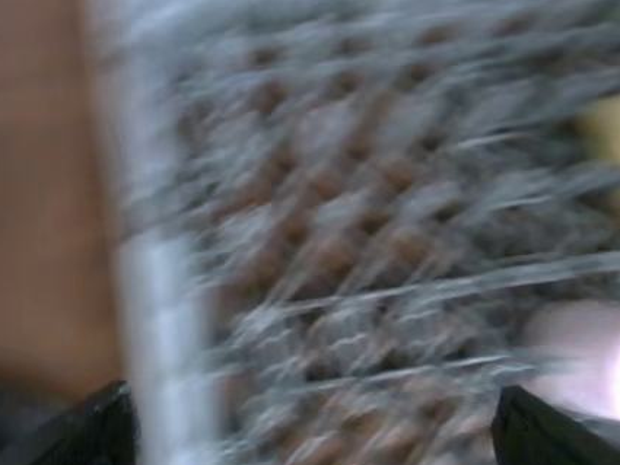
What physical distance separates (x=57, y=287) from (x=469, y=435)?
311 millimetres

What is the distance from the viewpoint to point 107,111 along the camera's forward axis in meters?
0.366

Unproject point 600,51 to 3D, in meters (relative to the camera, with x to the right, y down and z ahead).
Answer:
(0.214, -0.133, 0.345)

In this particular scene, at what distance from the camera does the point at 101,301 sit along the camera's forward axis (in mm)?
347

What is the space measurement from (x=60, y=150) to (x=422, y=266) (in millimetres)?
285

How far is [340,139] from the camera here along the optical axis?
344 mm

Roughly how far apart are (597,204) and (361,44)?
20.6cm

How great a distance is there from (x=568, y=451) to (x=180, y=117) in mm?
308

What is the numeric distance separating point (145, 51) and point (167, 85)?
0.96 inches

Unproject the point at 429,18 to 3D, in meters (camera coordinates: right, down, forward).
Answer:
(0.088, -0.159, 0.349)

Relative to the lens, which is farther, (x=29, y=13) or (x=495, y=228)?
(x=29, y=13)

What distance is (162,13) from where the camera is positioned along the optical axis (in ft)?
0.994

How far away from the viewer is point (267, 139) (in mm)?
344

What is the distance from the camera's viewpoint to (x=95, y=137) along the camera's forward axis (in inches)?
14.30

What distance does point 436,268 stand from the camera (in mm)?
335

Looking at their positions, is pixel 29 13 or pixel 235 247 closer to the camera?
pixel 235 247

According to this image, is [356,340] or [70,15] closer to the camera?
[356,340]

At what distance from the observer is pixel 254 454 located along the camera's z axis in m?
0.317

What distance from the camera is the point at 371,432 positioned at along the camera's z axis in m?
0.322

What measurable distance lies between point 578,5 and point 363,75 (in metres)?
0.165

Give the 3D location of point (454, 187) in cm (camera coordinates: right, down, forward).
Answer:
(10.4, -3.3, 34.1)
